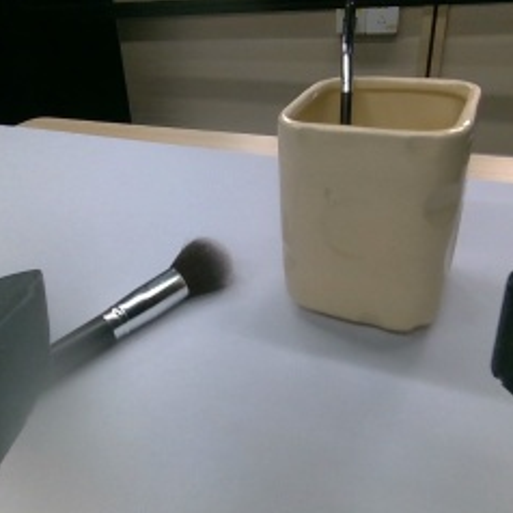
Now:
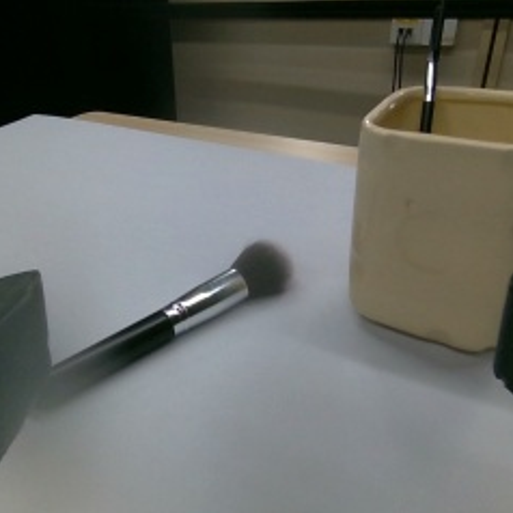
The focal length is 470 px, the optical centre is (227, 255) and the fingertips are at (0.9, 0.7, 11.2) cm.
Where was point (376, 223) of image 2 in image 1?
[300, 214]
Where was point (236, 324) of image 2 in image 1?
[178, 323]
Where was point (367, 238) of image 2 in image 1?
[294, 229]
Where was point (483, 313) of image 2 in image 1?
[406, 294]
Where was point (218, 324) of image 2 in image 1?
[160, 324]
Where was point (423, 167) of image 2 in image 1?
[336, 157]
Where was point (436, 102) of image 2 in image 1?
[353, 92]
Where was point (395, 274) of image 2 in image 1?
[323, 263]
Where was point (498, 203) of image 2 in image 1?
[407, 188]
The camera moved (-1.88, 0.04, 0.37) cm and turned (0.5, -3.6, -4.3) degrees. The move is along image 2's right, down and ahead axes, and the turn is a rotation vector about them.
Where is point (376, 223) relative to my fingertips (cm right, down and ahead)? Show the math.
Match in image 1: (300, 214)
Lens distortion: small
Corrected for the turn = (300, 214) rotated by (-0.5, 3.6, 4.3) degrees = (333, 224)
Parallax in x = 333 - 376 = -43 px
Pixels from centre = 333 - 227 = 106 px
Depth = (focal length × move right - pixels from centre × move ahead) / parallax = (470 × (-1.88) - 106 × 0.37) / (-43) = (-883.6 - 39.22) / (-43) = -922.82 / (-43) = 21.5 cm
Right of the camera = (x - centre x) × depth / focal length = (376 - 227) × 21.5 / 470 = 6.8 cm
Down from the camera = (y - centre y) × depth / focal length = (223 - 255) × 21.5 / 470 = -1.5 cm
From the fingertips = (right, down, depth) - fingertips = (6.8, -1.5, 21.5) - (0.9, 0.7, 11.2) = (5.9, -2.2, 10.3) cm
Would closing now pinch that exact spot? no
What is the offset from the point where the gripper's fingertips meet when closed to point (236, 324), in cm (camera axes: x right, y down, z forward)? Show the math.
Match in image 1: (178, 323)
Lens distortion: small
Corrected for the turn = (178, 323) rotated by (-0.5, 3.6, 4.3) degrees = (203, 324)
Parallax in x = 203 - 236 = -33 px
Pixels from centre = 203 - 227 = -24 px
Depth = (focal length × move right - pixels from centre × move ahead) / parallax = (470 × (-1.88) - (-24) × 0.37) / (-33) = (-883.6 - (-8.88)) / (-33) = -874.72 / (-33) = 26.5 cm
Right of the camera = (x - centre x) × depth / focal length = (236 - 227) × 26.5 / 470 = 0.5 cm
Down from the camera = (y - centre y) × depth / focal length = (324 - 255) × 26.5 / 470 = 3.9 cm
From the fingertips = (right, down, depth) - fingertips = (0.5, 3.9, 26.5) - (0.9, 0.7, 11.2) = (-0.4, 3.2, 15.3) cm
Would closing now pinch that exact spot? no
